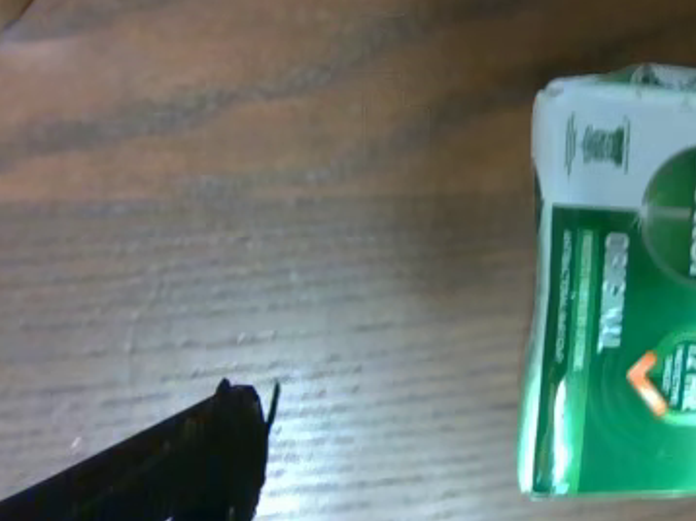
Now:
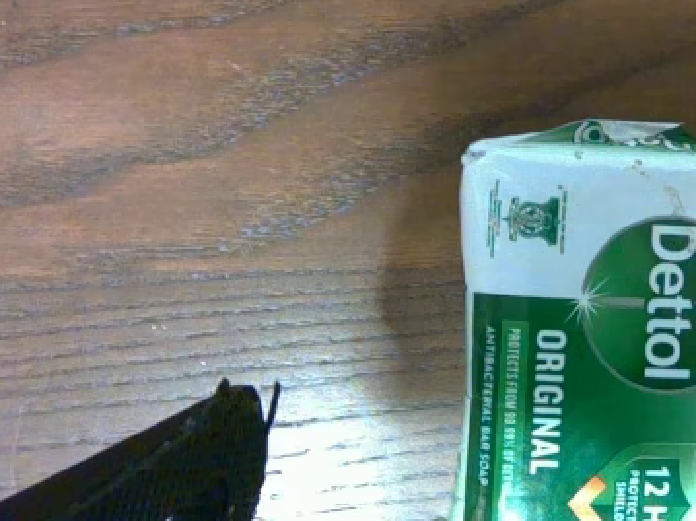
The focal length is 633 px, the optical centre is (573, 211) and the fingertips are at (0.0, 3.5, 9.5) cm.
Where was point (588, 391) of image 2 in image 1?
[644, 283]
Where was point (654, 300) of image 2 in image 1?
out of view
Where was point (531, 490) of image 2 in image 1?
[597, 365]
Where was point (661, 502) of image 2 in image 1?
out of view
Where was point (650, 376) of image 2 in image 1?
[694, 271]
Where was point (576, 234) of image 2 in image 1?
[637, 157]
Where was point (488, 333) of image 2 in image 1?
[565, 237]
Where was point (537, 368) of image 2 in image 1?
[605, 265]
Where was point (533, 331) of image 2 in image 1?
[602, 235]
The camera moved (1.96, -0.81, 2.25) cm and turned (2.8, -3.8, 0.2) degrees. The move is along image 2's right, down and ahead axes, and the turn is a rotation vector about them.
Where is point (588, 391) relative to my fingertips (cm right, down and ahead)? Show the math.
In image 1: (644, 283)
Lens distortion: small
With the camera's turn undone = (644, 283) rotated by (-2.8, 3.8, -0.2) degrees = (688, 315)
Shift in x = 688 - 588 = 100 px
Pixels from centre = 688 - 573 = 115 px
Depth = (focal length * move right - pixels from centre * move ahead) / shift = (633 * 1.96 - 115 * 2.25) / 100 = (1240.68 - 258.75) / 100 = 981.93 / 100 = 9.8 cm
Right of the camera = (x - centre x) * depth / focal length = (588 - 573) * 9.8 / 633 = 0.2 cm
Down from the camera = (y - centre y) * depth / focal length = (391 - 211) * 9.8 / 633 = 2.8 cm
From the fingertips = (right, down, depth) - fingertips = (0.2, 2.8, 9.8) - (0.0, 3.5, 9.5) = (0.2, -0.7, 0.3) cm
Between the fingers? maybe
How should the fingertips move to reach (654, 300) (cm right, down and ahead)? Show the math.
In image 1: out of view, so can't triangulate
Estimated depth: about 9.8 cm
Right of the camera = (x - centre x) * depth / focal length = (654 - 573) * 9.8 / 633 = 1.3 cm
Down from the camera = (y - centre y) * depth / focal length = (300 - 211) * 9.8 / 633 = 1.4 cm
From the fingertips = (right, down, depth) - fingertips = (1.3, 1.4, 9.8) - (0.0, 3.5, 9.5) = (1.3, -2.1, 0.3) cm
Between the fingers? maybe
